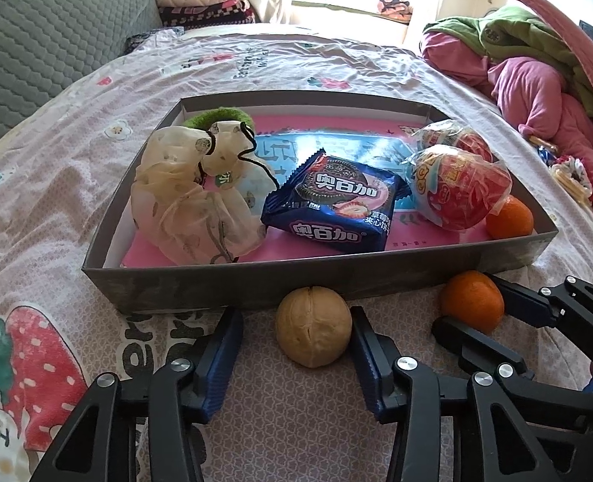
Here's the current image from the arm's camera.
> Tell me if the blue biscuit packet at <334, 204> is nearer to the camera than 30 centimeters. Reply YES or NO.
YES.
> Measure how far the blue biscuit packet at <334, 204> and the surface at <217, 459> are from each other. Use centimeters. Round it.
13 centimeters.
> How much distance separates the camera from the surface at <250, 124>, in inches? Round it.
8 inches.
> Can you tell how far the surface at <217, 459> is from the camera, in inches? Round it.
3 inches.
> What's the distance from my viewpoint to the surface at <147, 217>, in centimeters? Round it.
12 centimeters.
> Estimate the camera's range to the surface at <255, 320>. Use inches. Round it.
5 inches.
